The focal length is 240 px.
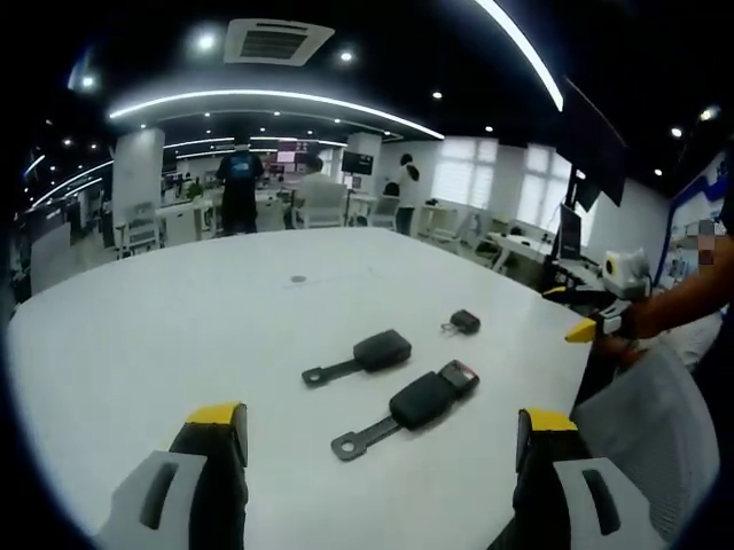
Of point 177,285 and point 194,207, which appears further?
point 194,207

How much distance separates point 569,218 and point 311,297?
103.7 centimetres

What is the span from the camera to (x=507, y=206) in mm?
3950

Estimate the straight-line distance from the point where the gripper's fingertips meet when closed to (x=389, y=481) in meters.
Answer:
0.135

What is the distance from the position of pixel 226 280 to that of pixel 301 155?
3.595 m

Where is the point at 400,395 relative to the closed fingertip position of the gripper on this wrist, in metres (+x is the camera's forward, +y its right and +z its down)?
(0.146, 0.023, 0.055)

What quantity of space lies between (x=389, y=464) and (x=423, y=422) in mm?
62

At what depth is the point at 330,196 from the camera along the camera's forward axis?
2709 millimetres

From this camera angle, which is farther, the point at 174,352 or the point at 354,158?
the point at 354,158

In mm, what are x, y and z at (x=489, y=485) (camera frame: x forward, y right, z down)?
(175, 115, 194)

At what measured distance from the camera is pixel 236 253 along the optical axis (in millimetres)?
704

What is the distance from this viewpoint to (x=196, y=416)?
0.072 metres

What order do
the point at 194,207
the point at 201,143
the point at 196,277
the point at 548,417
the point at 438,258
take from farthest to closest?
the point at 201,143, the point at 194,207, the point at 438,258, the point at 196,277, the point at 548,417

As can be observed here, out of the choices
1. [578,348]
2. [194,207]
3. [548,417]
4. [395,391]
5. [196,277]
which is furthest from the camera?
[194,207]

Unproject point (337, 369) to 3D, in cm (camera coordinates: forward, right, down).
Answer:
(31.3, -5.3, 9.7)

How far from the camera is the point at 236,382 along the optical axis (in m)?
0.263

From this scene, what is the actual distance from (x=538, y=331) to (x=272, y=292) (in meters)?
0.611

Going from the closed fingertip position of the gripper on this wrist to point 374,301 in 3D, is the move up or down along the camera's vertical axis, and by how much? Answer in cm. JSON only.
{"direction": "up", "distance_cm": 4.7}

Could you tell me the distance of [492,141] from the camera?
3800mm

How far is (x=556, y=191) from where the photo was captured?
10.441 feet

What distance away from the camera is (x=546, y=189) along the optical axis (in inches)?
130.70

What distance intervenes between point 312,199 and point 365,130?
13.182ft

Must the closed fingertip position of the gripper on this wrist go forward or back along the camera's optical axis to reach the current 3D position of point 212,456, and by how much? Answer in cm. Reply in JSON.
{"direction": "back", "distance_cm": 6.0}

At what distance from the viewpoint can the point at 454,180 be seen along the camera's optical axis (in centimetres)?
463.3

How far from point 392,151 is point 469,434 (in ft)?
21.918

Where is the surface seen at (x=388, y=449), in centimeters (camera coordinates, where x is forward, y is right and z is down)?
(21.8, 1.1, 15.9)

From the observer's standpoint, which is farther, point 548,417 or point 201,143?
point 201,143
